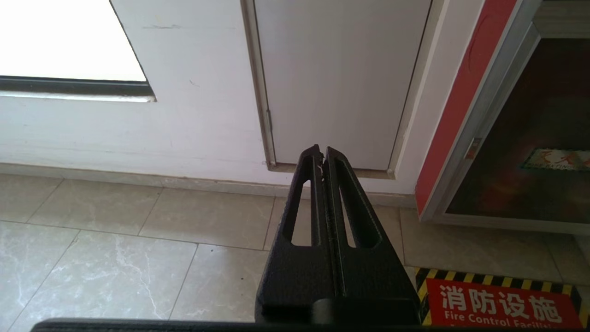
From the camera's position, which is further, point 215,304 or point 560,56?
point 215,304

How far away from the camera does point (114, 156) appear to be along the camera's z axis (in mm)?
1452

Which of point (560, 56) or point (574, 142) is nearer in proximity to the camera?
point (560, 56)

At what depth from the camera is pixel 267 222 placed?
1.392 metres

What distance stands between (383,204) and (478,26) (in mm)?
825

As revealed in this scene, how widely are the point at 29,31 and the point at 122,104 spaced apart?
1.263 feet

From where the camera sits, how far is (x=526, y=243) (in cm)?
125.6

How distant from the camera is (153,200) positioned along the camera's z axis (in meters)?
1.504

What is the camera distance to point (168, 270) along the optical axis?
126.1cm

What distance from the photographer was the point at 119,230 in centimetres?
139.9

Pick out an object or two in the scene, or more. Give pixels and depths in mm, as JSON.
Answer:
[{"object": "red floor sign", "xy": [498, 304], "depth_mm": 1105}]

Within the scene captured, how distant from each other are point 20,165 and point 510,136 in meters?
2.245

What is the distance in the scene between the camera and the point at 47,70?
1.216 meters

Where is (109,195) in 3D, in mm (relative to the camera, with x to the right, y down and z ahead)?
(-970, 141, 1541)

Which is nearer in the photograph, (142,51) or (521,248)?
(142,51)

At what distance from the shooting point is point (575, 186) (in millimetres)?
958

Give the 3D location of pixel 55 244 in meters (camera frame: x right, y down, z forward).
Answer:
(-1.113, 0.352, 1.370)

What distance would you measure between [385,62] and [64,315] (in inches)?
60.36
